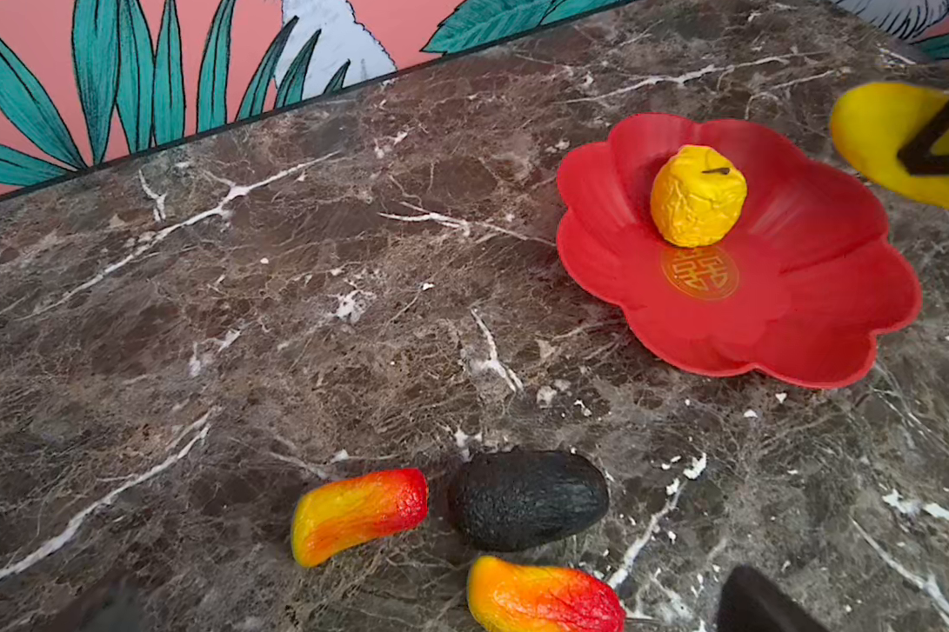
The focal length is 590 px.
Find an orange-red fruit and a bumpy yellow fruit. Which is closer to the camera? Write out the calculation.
Orange-red fruit: at (364, 508), depth ≈ 32.8 cm
Bumpy yellow fruit: at (700, 182), depth ≈ 44.1 cm
Compare the depths: 32.8 < 44.1
Closer to the camera: orange-red fruit
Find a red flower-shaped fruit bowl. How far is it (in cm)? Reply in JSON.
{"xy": [782, 302], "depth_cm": 43.9}
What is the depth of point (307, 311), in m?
0.452
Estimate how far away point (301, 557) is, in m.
0.324
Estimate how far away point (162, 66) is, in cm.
54.0
